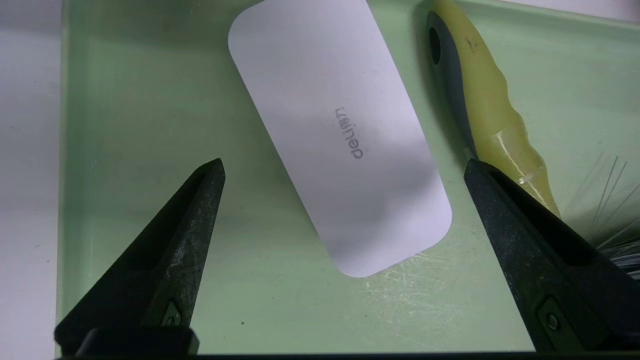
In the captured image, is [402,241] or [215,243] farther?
[215,243]

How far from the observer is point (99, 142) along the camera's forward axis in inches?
6.40

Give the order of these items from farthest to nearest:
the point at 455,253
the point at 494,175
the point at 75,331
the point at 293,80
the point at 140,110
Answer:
the point at 455,253 → the point at 140,110 → the point at 293,80 → the point at 494,175 → the point at 75,331

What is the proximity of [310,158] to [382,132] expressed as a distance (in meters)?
0.034

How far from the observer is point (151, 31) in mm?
157

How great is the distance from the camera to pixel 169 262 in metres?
0.075

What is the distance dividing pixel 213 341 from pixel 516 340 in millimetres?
180

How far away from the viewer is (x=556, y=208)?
5.87 inches

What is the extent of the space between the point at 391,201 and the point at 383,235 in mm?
17

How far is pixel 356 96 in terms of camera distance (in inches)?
5.56

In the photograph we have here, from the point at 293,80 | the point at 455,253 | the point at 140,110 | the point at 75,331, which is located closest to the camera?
the point at 75,331

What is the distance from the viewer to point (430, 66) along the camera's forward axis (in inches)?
6.55

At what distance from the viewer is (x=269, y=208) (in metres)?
0.173

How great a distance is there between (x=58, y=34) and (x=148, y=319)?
0.545 feet

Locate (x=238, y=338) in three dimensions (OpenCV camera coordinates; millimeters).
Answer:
(-44, 91, 182)

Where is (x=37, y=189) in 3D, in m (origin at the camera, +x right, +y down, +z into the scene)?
(-0.146, 0.006, 0.167)

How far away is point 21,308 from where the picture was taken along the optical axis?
173 mm

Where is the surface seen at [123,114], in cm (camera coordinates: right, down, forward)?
(-9.8, -3.2, 16.2)

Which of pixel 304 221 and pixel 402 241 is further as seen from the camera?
pixel 304 221

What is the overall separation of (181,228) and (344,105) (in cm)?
8.7

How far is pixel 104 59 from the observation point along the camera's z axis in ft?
0.517

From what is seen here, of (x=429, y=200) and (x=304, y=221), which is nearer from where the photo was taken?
(x=429, y=200)
